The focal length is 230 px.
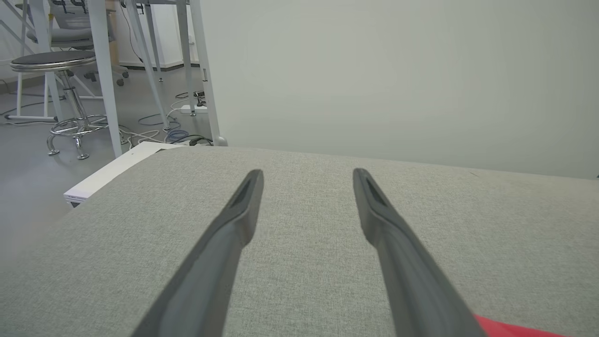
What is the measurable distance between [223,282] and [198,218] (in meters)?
0.251

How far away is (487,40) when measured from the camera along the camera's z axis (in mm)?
482

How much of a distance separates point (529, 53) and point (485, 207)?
42.2 centimetres

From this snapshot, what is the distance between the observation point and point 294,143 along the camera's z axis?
0.724 meters

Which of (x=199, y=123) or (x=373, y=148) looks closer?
(x=373, y=148)

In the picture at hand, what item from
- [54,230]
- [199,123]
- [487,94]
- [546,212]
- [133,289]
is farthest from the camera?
[199,123]

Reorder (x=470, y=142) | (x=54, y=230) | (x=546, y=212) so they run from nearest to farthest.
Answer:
(x=54, y=230), (x=546, y=212), (x=470, y=142)

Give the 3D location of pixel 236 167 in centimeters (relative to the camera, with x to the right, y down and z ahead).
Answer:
(-10.6, 1.2, 39.4)

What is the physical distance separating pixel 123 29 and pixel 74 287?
3.350 meters

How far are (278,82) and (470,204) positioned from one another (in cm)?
51.2

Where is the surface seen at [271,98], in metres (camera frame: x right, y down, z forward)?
(-0.077, -0.180, 0.656)

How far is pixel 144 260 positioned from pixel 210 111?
22.06 inches

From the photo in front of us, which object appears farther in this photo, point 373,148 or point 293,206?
point 373,148

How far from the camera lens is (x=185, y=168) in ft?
1.287

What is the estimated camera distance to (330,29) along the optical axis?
0.533m

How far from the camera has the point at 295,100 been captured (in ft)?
2.120

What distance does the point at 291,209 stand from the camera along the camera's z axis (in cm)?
30.4

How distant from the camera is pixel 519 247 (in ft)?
0.842

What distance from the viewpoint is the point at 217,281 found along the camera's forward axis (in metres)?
0.061

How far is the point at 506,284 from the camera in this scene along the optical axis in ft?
0.718

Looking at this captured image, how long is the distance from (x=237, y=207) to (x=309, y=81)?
578 mm

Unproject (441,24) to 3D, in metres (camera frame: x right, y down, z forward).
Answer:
(0.314, -0.299, 0.484)

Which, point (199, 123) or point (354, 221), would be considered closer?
point (354, 221)
